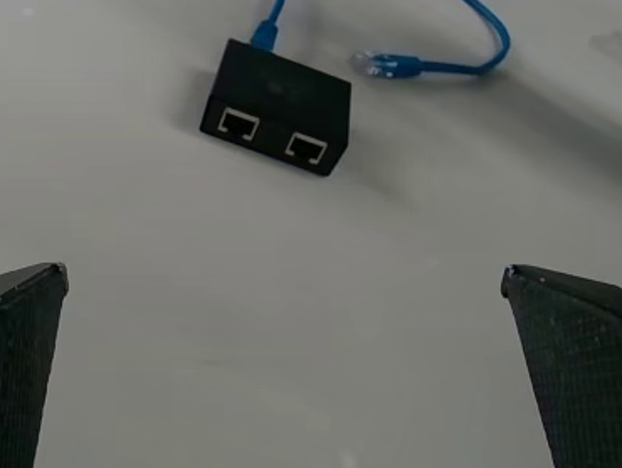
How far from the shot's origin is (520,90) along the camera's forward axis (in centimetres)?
35.9

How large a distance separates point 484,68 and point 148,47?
18.0 cm

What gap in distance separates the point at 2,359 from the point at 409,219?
0.192 meters

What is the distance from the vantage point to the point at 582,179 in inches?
12.79

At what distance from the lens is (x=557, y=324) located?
0.090 metres

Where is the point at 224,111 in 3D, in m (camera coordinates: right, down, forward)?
(-0.030, -0.041, 0.224)

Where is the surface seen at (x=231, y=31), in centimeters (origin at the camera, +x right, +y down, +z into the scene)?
(-3.4, -8.6, 27.9)

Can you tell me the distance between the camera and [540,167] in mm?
315

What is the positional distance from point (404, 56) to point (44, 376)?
25.8cm

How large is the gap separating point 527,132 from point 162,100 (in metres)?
0.184

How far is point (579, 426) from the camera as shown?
0.084 metres

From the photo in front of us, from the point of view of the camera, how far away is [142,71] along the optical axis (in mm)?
238

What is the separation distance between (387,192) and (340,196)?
22 millimetres

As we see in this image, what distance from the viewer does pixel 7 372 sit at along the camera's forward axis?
7.2cm

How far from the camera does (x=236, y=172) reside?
225 mm

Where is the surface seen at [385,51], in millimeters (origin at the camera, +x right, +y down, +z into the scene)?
(35, -87, 325)

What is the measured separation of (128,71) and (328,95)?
74mm

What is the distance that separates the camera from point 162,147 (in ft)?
0.712
